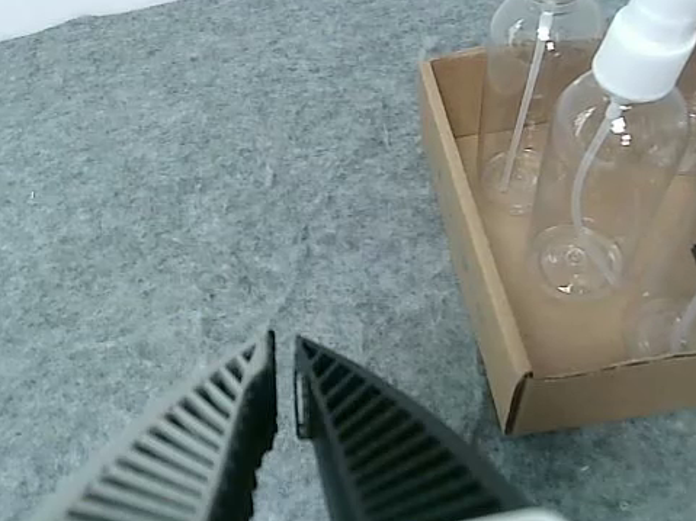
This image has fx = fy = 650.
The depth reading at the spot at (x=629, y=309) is 27 cm.
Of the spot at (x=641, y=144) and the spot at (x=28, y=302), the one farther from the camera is the spot at (x=28, y=302).
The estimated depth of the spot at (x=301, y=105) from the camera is 38 cm.
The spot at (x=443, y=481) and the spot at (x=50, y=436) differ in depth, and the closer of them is the spot at (x=443, y=481).
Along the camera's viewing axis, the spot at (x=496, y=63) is 25 cm out.
